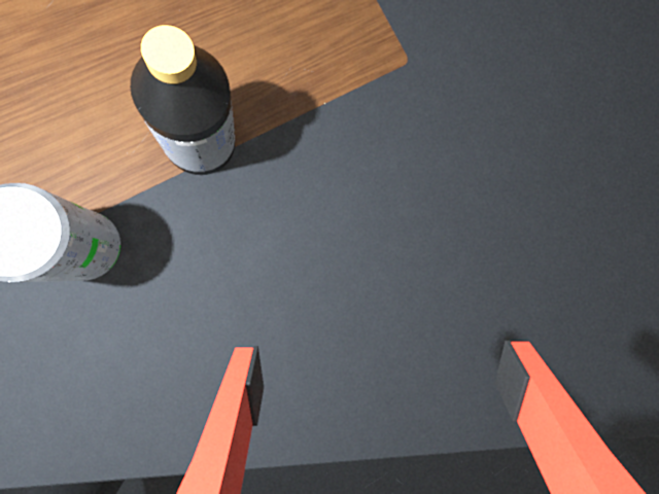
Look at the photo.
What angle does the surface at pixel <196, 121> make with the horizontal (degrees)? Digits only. 57
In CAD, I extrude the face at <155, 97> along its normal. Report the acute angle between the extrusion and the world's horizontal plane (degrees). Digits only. 33
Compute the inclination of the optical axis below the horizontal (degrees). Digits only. 78
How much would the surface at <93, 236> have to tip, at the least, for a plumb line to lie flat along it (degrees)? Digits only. 0
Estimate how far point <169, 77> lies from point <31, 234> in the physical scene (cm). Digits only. 13.8
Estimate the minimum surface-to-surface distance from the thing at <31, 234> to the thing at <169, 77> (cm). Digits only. 8.1
